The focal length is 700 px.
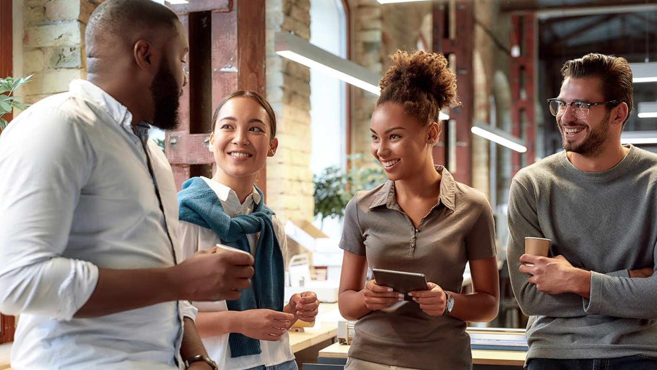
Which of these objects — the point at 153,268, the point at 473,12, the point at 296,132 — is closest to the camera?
the point at 153,268

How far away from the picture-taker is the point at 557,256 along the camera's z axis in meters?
1.93

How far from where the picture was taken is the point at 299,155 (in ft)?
21.2

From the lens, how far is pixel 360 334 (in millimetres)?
2006

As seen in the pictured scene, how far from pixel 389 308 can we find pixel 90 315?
1.01 meters

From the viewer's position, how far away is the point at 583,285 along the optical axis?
1829mm

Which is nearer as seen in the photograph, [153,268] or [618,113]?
[153,268]

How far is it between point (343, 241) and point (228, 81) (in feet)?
3.49

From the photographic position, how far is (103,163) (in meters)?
1.25

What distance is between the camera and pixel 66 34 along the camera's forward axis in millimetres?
3827

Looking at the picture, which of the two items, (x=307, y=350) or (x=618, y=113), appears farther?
(x=307, y=350)

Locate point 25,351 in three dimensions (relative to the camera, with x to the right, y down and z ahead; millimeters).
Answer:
(-532, 293, 1222)

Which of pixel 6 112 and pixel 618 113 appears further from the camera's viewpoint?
pixel 6 112

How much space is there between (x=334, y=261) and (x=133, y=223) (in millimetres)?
4292

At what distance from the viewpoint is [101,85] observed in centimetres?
133

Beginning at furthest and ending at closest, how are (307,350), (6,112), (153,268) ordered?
1. (307,350)
2. (6,112)
3. (153,268)

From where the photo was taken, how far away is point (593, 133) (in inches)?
77.3

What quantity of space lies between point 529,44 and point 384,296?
15.9 meters

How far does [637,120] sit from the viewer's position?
2190 cm

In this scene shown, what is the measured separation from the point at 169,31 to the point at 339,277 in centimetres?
437

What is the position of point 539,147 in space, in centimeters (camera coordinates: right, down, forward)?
(621, -109, 2052)

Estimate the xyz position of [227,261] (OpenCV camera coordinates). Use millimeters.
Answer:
(-181, 136, 1245)

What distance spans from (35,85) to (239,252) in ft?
9.98
